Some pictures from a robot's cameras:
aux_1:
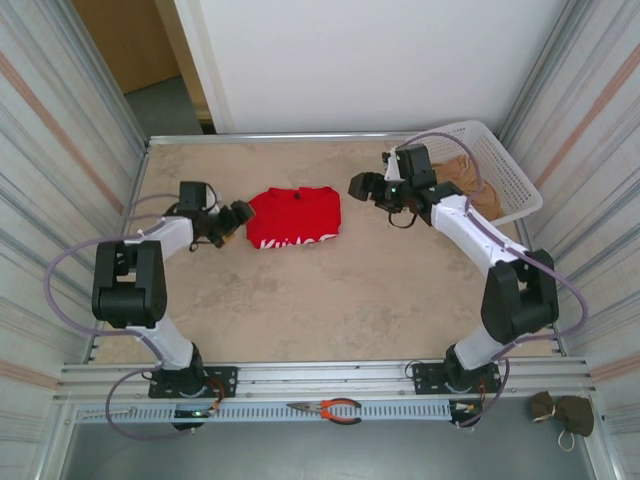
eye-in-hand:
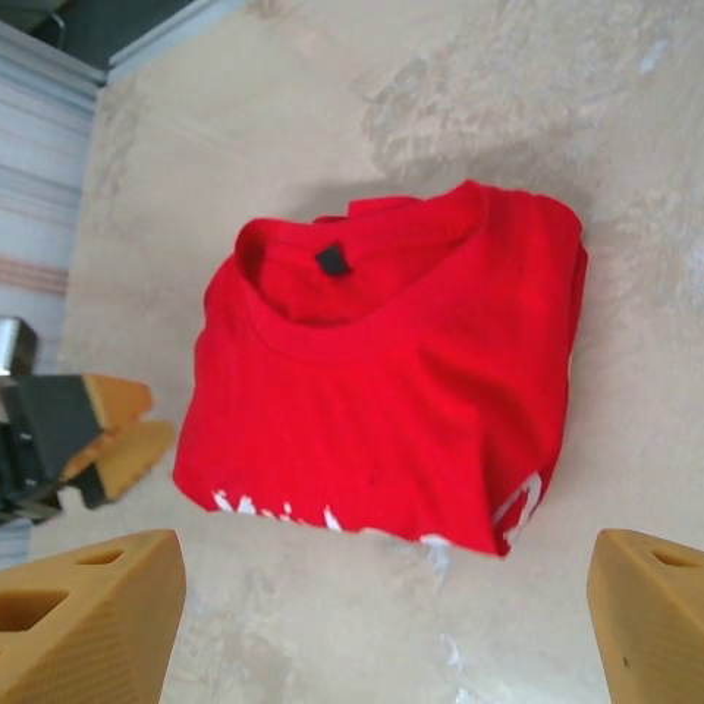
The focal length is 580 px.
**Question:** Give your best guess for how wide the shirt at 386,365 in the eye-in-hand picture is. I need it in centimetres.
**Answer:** 16.8

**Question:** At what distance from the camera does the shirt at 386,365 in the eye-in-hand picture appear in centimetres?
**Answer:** 26.7

